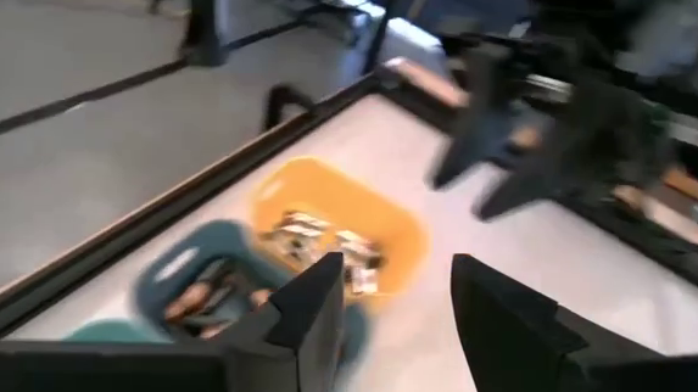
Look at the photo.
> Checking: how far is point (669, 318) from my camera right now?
0.469 meters
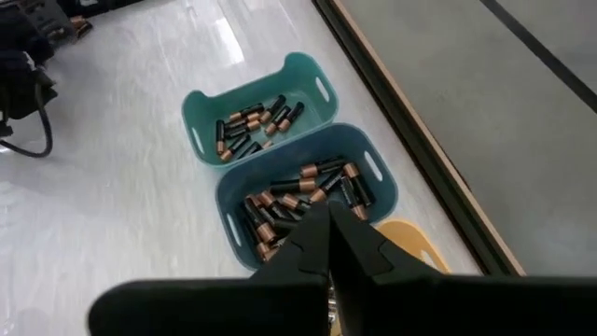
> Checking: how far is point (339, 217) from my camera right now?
0.089 meters
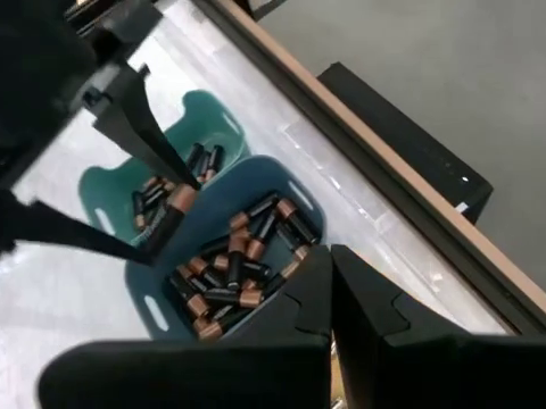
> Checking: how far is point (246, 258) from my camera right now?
0.321 meters
